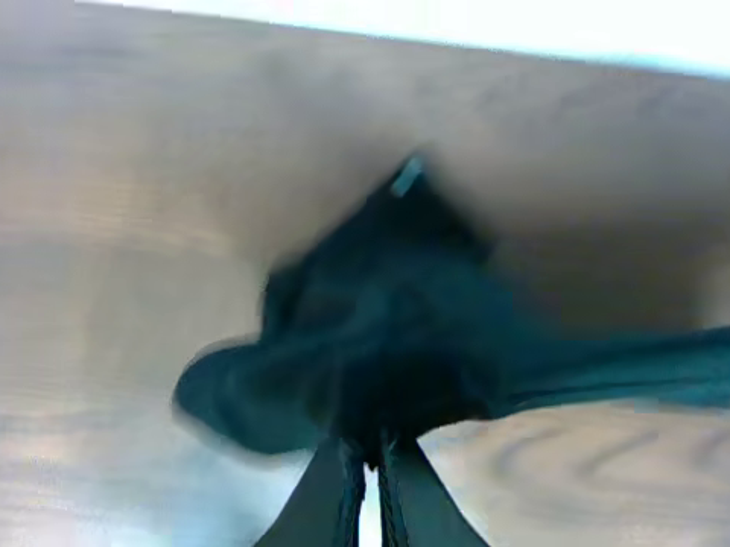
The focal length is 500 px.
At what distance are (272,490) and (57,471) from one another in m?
0.203

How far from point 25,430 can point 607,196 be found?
698mm

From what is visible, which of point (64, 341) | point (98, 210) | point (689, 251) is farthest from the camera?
point (689, 251)

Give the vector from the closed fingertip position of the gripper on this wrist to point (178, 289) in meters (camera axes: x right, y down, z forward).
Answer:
(-0.199, -0.017, 0.434)

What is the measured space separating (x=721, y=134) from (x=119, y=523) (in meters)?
0.866

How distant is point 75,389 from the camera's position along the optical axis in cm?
48.7

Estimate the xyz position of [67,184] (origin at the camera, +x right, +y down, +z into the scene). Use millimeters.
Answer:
(-333, -100, 553)

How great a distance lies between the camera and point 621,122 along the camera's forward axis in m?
0.661

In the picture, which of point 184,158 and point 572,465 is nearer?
point 572,465

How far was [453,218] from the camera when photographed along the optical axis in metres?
0.588

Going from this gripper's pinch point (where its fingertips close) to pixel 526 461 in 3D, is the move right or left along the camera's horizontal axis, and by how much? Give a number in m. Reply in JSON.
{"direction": "right", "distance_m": 0.169}

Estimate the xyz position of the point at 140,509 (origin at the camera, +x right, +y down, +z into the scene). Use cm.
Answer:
(-21.0, 22.2, 46.1)

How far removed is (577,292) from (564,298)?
1.8 centimetres

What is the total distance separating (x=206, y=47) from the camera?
2.064 feet

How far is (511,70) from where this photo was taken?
668mm

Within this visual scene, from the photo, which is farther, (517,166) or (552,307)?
(517,166)

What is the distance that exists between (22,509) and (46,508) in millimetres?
21

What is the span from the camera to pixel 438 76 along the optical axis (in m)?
0.652

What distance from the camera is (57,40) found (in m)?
0.610

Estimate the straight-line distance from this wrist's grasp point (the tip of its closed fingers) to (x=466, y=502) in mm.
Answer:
455

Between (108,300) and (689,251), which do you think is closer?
(108,300)

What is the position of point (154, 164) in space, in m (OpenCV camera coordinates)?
(-0.243, -0.126, 0.571)

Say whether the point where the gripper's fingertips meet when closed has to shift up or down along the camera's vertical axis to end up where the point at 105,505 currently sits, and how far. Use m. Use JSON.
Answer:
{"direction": "down", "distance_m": 0.183}

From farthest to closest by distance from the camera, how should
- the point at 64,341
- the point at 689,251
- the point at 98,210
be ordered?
the point at 689,251, the point at 98,210, the point at 64,341

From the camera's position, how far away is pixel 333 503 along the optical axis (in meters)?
0.065

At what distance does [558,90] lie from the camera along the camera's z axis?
66.6cm

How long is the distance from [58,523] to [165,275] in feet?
0.821
